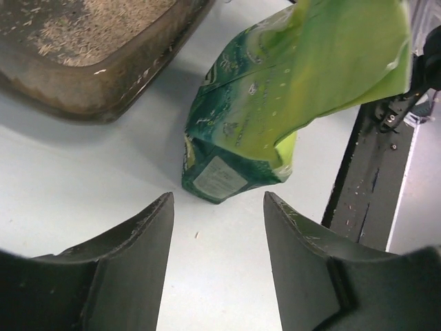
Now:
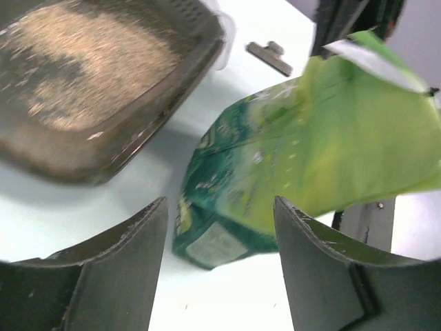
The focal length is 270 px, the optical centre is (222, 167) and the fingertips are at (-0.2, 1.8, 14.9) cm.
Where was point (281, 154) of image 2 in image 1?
[273, 83]
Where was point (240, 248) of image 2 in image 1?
[241, 180]
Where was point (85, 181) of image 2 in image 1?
[95, 118]
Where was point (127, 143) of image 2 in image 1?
[133, 81]
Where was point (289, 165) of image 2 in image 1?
[279, 94]
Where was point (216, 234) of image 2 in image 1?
[217, 167]
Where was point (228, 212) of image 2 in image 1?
[223, 143]
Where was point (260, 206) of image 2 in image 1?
[251, 136]
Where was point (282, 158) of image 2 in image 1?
[274, 87]
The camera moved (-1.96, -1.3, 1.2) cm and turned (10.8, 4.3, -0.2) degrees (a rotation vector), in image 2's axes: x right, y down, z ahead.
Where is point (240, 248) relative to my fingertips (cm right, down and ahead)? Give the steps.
In image 1: (241, 180)
Lens distortion: small
Corrected for the turn = (241, 180) rotated by (-10.8, -4.3, 0.2) degrees = (221, 232)
Shift in x = 221 - 240 = -19 px
Pixels from centre = 221 - 222 = -1 px
Depth = (focal length * move right - pixels from centre * move ahead) / shift = (270 * (-1.96) - (-1) * 1.2) / (-19) = (-529.2 - (-1.2)) / (-19) = -528 / (-19) = 27.8 cm
Right of the camera = (x - centre x) * depth / focal length = (240 - 222) * 27.8 / 270 = 1.9 cm
Down from the camera = (y - centre y) * depth / focal length = (248 - 167) * 27.8 / 270 = 8.3 cm
Offset = (right, down, depth) - fingertips = (1.9, 8.3, 27.8) - (-0.2, 1.8, 14.9) = (2.1, 6.5, 12.9) cm
If I closed now, would that point be between the fingertips? no
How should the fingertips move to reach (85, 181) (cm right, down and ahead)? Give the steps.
In image 1: (95, 118)
Lens distortion: small
Corrected for the turn = (95, 118) rotated by (-10.8, -4.3, 0.2) degrees = (72, 168)
Shift in x = 72 - 85 = -13 px
Pixels from centre = 72 - 222 = -150 px
Depth = (focal length * move right - pixels from centre * move ahead) / shift = (270 * (-1.96) - (-150) * 1.2) / (-13) = (-529.2 - (-180)) / (-13) = -349.2 / (-13) = 26.9 cm
Right of the camera ≈ -13.9 cm
Down from the camera ≈ 1.3 cm
Offset = (right, down, depth) - fingertips = (-13.9, 1.3, 26.9) - (-0.2, 1.8, 14.9) = (-13.7, -0.5, 12.0) cm
If I closed now, would that point be between the fingertips? no
